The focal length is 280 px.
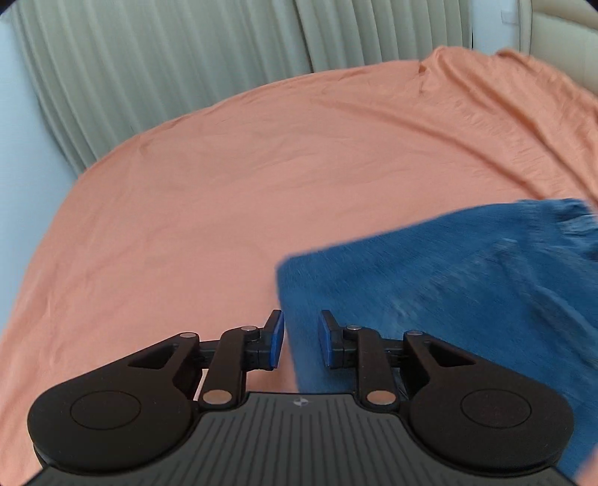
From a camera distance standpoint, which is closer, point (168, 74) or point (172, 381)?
point (172, 381)

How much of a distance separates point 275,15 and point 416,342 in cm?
148.1

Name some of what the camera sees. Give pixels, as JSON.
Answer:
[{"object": "cream padded headboard", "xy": [561, 33]}, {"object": "bedsheet", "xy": [224, 209]}]

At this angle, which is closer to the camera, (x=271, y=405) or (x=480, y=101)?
(x=271, y=405)

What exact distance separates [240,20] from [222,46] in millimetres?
167

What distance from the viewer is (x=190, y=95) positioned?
1138mm

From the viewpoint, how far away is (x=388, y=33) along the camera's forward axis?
1.123 meters

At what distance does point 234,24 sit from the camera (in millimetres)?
961

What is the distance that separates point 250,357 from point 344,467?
0.061 meters

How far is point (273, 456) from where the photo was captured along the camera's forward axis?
43 millimetres

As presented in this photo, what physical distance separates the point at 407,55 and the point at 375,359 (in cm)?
171.8

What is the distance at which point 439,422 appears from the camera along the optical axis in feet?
0.157

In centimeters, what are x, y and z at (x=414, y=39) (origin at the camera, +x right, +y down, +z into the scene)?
(63.8, -120.4, 113.7)

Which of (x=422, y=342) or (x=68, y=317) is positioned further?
(x=68, y=317)

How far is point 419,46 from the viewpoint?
1.189m

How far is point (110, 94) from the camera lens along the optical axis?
3.183ft

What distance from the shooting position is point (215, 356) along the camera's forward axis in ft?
0.264

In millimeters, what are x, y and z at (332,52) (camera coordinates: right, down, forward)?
(157, -1034, 1169)
